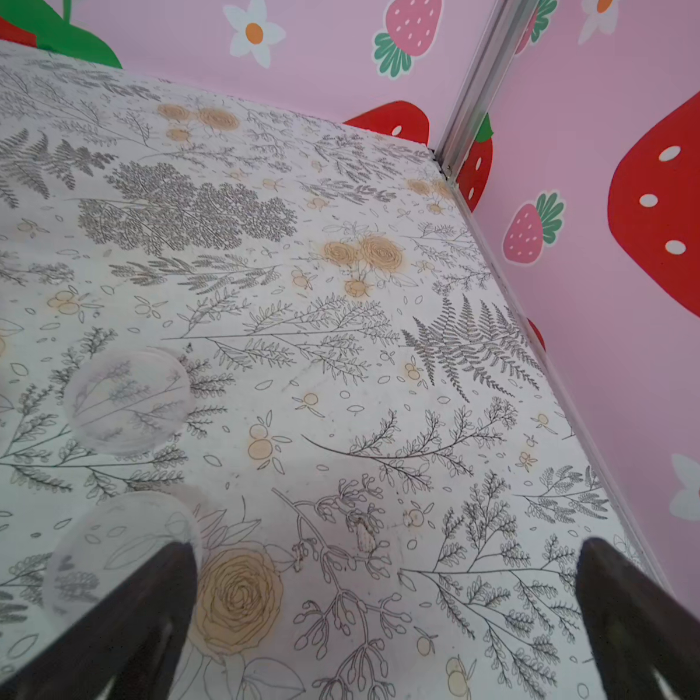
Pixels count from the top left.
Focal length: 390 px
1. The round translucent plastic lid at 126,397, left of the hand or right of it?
left
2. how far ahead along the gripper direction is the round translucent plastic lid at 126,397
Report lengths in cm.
11 cm
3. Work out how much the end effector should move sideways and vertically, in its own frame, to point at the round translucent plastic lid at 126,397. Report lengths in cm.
14 cm to the left, then 3 cm down
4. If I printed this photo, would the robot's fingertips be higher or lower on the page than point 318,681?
higher
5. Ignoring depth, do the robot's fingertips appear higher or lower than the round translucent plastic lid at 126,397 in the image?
lower
